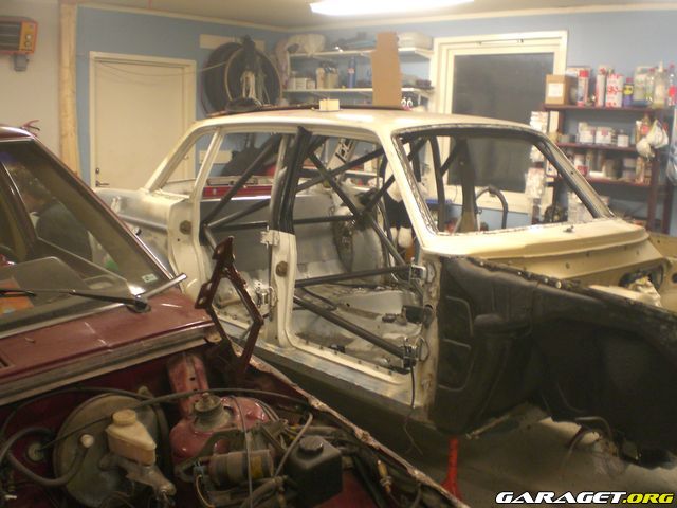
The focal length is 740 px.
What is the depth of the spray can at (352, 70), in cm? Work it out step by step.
Edge pixels: (352, 57), (351, 87)
Physical size ≈ 27.0 cm
Size in pixels = √((352 - 351)² + (87 - 57)²) = 30 px
Depth = focal length · physical size / size in pixels = 740 · 27.0 / 30 = 666.0 cm
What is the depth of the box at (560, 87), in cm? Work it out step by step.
Edge pixels: (544, 88), (575, 88)
Physical size ≈ 21.3 cm
Size in pixels = 575 - 544 = 31 px
Depth = focal length · physical size / size in pixels = 740 · 21.3 / 31 = 508.5 cm
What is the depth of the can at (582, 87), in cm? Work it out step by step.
Edge pixels: (584, 68), (581, 106)
Physical size ≈ 25.5 cm
Size in pixels = √((584 - 581)² + (106 - 68)²) = 38 px
Depth = focal length · physical size / size in pixels = 740 · 25.5 / 38 = 496.6 cm
